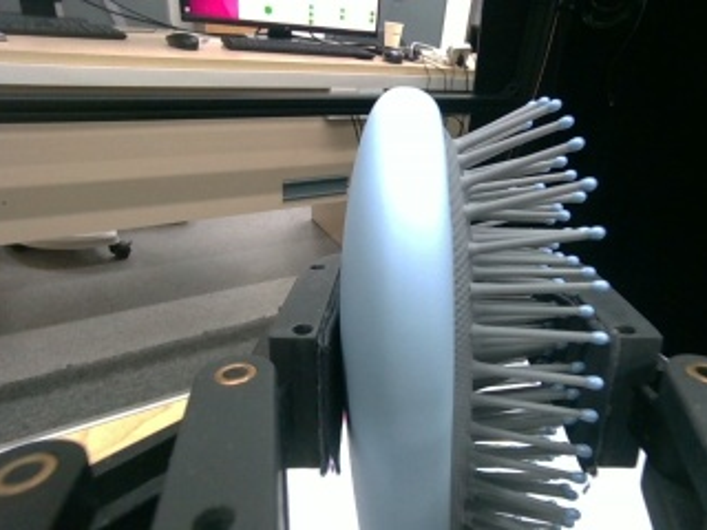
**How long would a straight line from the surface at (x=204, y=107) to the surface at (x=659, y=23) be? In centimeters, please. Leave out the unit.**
105.8

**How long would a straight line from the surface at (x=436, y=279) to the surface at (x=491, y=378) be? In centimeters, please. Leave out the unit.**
2.6

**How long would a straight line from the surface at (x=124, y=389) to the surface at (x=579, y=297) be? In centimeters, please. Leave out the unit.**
131.6

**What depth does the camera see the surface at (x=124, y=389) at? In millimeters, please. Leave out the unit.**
1221

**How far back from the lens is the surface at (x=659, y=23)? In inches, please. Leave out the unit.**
42.4

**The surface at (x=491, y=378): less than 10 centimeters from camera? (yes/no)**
Yes

